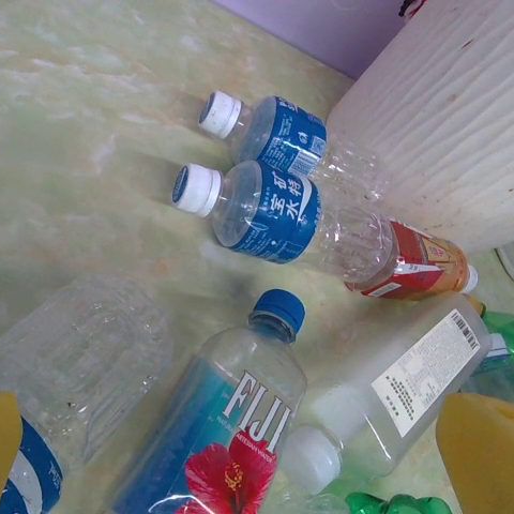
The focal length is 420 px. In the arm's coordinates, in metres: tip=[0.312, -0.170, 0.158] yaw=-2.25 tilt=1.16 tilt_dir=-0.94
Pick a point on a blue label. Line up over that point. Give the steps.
Blue label: pixel (283, 225)
Where the gripper would land: (102, 444)
Gap right in the image ≈ 0.087 m
Gap up in the image ≈ 0.134 m
Image right, in the arm's axes = (cos(yaw), sin(yaw)) = (cos(-2.25), sin(-2.25)) = (-0.628, -0.778)
Image up, in the arm's axes = (-sin(yaw), cos(yaw)) = (0.778, -0.628)
Move = gap right · image right + gap up · image up = 0.087 · (-0.628, -0.778) + 0.134 · (0.778, -0.628) = (0.050, -0.152) m
Goal = tip + move = (0.312, -0.170) + (0.050, -0.152) = (0.362, -0.322) m
Distance to move = √(0.050² + (-0.152)²) = 0.160 m
Lined up before moving (within 0.02 m)? 0.160 ≥ 0.02, so no
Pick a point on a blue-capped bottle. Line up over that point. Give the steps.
Blue-capped bottle: pixel (273, 133)
Where the gripper would land: (102, 444)
Gap right in the image ≈ 0.081 m
Gap up in the image ≈ 0.210 m
Image right, in the arm's axes = (cos(yaw), sin(yaw)) = (cos(-2.25), sin(-2.25)) = (-0.628, -0.778)
Image up, in the arm's axes = (-sin(yaw), cos(yaw)) = (0.778, -0.628)
Move = gap right · image right + gap up · image up = 0.081 · (-0.628, -0.778) + 0.210 · (0.778, -0.628) = (0.113, -0.195) m
Goal = tip + move = (0.312, -0.170) + (0.113, -0.195) = (0.425, -0.365) m
Distance to move = √(0.113² + (-0.195)²) = 0.225 m
Lined up before moving (within 0.02 m)? 0.225 ≥ 0.02, so no
